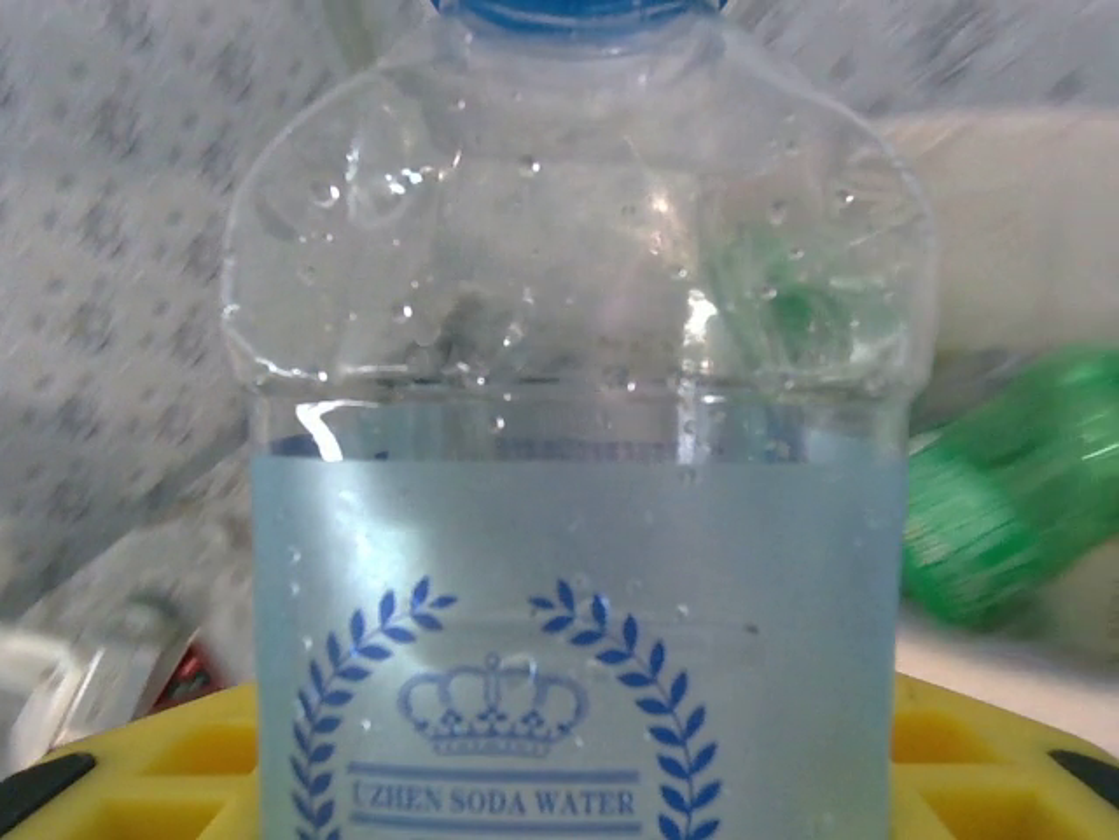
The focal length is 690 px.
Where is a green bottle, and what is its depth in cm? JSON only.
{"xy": [1014, 475], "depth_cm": 21.1}
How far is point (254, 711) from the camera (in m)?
0.070
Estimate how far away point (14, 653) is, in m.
0.285
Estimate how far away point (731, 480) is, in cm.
3.6
